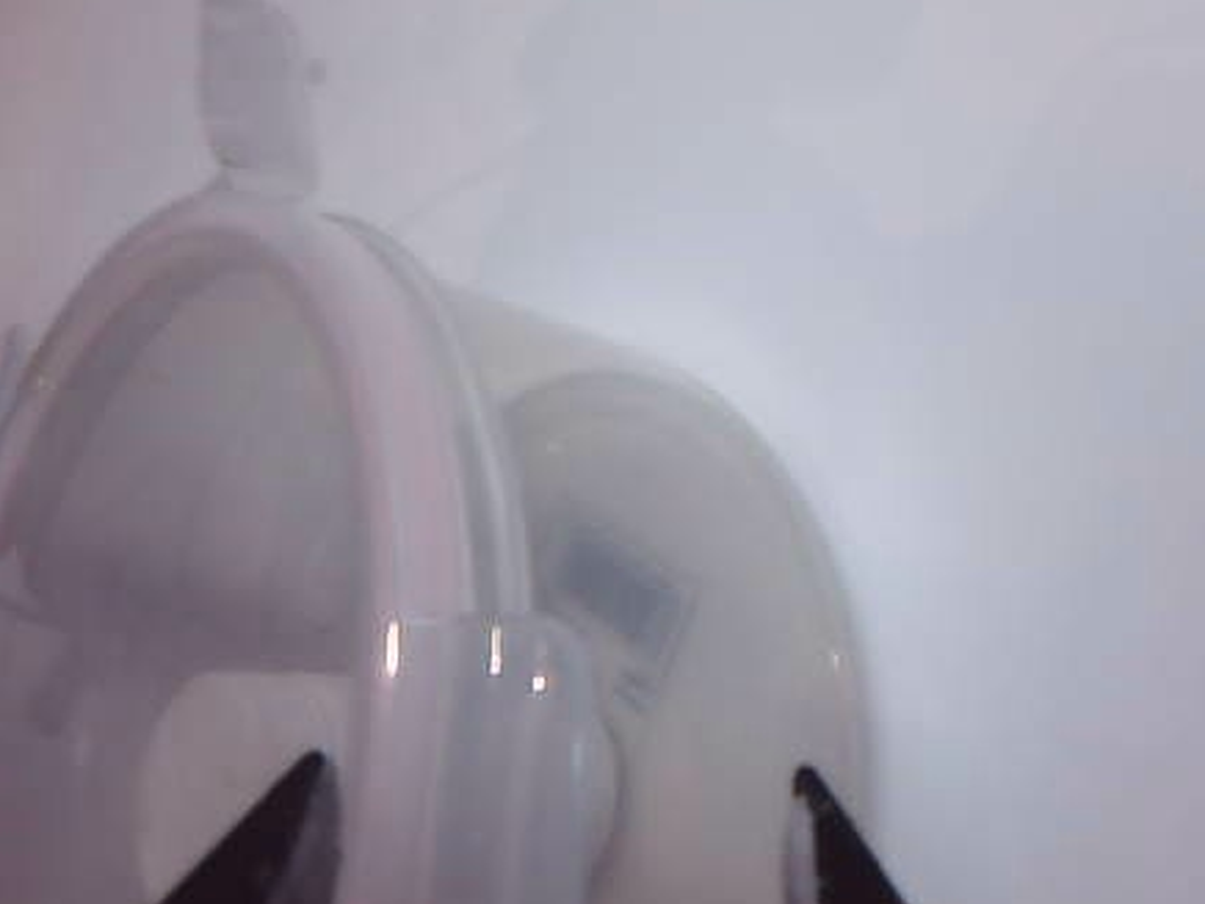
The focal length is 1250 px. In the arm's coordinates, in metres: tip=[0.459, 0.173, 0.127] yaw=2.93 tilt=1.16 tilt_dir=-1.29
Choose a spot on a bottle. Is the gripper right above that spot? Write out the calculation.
Bottle: at (634, 595)
Spot straight below the gripper: (1134, 788)
Error right in the picture ≈ -0.081 m
Error up in the picture ≈ 0.029 m
Picture right, in the arm's axes = (cos(yaw), sin(yaw)) = (cos(2.93), sin(2.93)) = (-0.978, 0.210)
Picture up, in the arm's axes = (-sin(yaw), cos(yaw)) = (-0.210, -0.978)
Move = error right * picture right + error up * picture up = -0.081 * (-0.978, 0.210) + 0.029 * (-0.210, -0.978) = (0.073, -0.045) m
New position = tip + move = (0.459, 0.173) + (0.073, -0.045) = (0.532, 0.128) m
Distance to move = sqrt(0.073^2 + (-0.045)^2) = 0.086 m
Lined up (within 0.02 m)? 0.086 >= 0.02, so no
